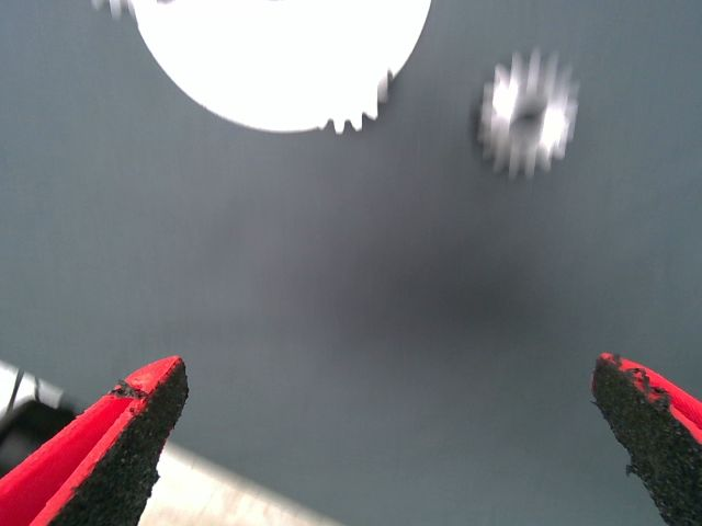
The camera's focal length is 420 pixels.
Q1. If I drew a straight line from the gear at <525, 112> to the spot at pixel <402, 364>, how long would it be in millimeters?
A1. ~140 millimeters.

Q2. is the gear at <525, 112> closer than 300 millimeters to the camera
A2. Yes.

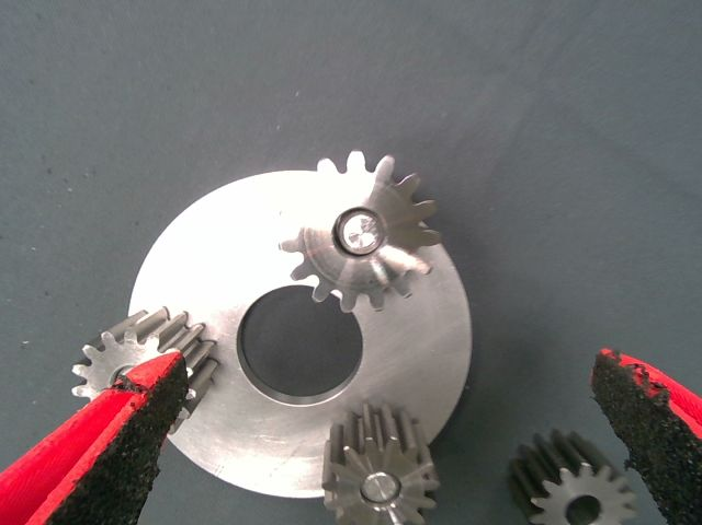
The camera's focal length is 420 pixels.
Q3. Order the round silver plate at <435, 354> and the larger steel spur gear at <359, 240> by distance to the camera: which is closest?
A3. The larger steel spur gear.

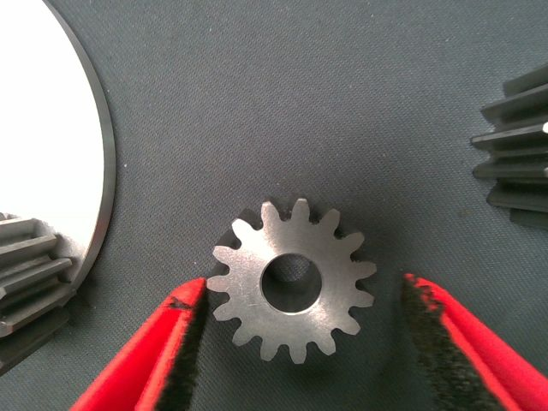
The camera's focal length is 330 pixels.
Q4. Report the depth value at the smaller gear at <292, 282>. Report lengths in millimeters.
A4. ~97 millimeters.

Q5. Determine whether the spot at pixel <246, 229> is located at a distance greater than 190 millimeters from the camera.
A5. No.

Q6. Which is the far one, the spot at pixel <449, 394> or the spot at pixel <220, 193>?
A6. The spot at pixel <220, 193>.

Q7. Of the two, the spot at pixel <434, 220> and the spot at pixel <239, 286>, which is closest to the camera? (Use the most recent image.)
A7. The spot at pixel <239, 286>.

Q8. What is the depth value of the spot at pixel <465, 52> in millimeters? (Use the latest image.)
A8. ~97 millimeters.

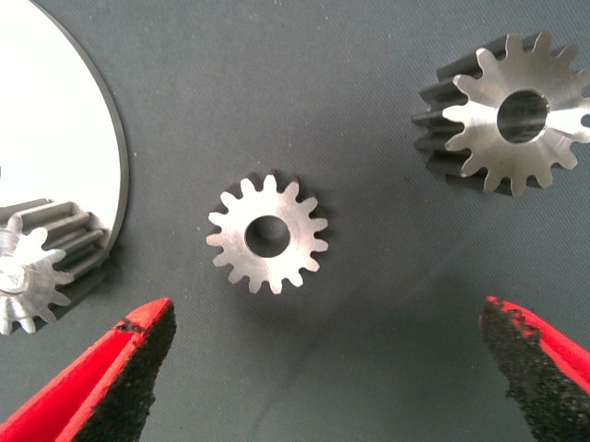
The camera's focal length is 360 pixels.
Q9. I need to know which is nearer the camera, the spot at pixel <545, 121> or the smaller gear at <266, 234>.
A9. The spot at pixel <545, 121>.

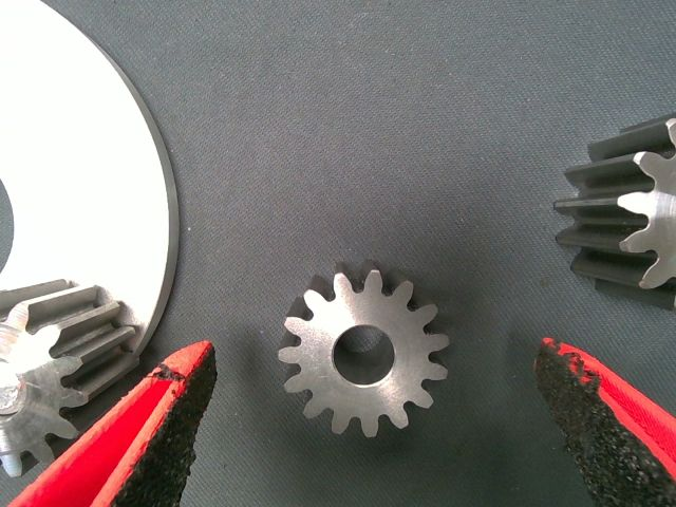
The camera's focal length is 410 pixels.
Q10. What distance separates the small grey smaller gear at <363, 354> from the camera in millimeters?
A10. ~115 millimeters.

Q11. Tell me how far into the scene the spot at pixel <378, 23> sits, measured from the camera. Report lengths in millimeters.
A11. ~113 millimeters.

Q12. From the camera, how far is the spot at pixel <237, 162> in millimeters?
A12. ~115 millimeters.

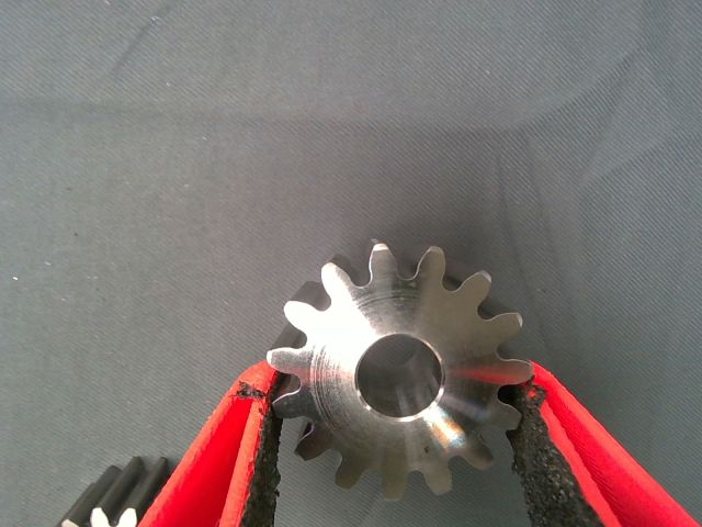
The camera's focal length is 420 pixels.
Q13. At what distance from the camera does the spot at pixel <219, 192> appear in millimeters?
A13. ~121 millimeters.

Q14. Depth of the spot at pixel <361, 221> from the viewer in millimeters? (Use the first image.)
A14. ~209 millimeters.

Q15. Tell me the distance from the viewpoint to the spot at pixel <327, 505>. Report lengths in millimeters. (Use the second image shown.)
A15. ~141 millimeters.

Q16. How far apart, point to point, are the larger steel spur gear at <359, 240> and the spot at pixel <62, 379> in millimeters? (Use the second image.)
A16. ~128 millimeters.

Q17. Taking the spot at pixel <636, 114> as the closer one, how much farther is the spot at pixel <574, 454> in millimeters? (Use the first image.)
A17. ~65 millimeters.

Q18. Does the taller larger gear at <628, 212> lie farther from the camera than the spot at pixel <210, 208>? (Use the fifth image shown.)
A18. No.

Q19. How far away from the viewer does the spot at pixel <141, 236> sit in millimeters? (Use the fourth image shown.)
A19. ~138 millimeters.

